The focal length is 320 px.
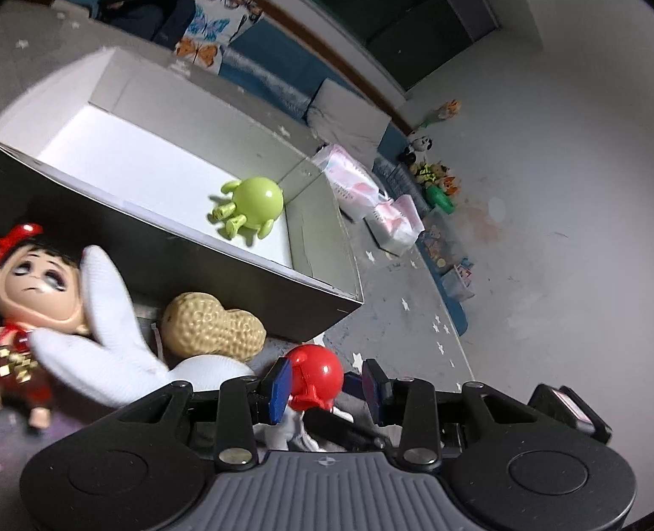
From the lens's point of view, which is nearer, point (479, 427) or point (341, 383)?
point (479, 427)

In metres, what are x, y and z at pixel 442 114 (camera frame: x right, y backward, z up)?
(1.019, -2.452, 1.364)

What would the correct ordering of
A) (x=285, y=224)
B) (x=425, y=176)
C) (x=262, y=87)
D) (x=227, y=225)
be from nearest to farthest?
(x=227, y=225) < (x=285, y=224) < (x=262, y=87) < (x=425, y=176)

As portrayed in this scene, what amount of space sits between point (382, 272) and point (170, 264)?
0.390 metres

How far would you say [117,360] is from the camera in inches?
4.56

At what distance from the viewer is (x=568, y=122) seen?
5.619ft

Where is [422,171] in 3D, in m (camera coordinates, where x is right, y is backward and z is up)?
(0.777, -2.424, 0.779)

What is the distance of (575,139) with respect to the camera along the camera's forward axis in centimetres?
167.1

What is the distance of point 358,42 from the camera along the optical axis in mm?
2210

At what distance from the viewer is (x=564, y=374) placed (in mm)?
1481

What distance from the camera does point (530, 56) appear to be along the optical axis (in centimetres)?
197.3

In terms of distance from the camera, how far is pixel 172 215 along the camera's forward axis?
9.50 inches

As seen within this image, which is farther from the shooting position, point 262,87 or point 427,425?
point 262,87

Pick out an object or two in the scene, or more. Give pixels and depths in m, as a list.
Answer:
- white plush rabbit (114, 365): 0.111 m

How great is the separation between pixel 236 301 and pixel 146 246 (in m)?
0.076

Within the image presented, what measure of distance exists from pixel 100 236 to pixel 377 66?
298.6cm

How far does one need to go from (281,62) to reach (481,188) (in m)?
1.677

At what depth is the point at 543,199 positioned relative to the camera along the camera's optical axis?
1.817 metres
